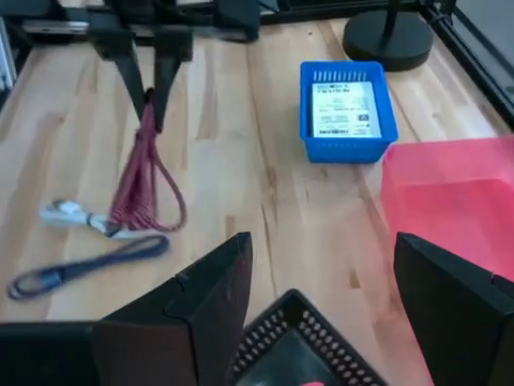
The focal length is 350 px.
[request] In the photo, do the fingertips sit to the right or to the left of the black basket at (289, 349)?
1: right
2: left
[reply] 1
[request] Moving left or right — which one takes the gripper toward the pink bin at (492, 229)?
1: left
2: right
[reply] 2
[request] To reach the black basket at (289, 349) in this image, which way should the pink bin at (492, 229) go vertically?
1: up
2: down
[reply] 2
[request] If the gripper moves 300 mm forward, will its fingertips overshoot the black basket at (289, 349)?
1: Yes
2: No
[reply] 1
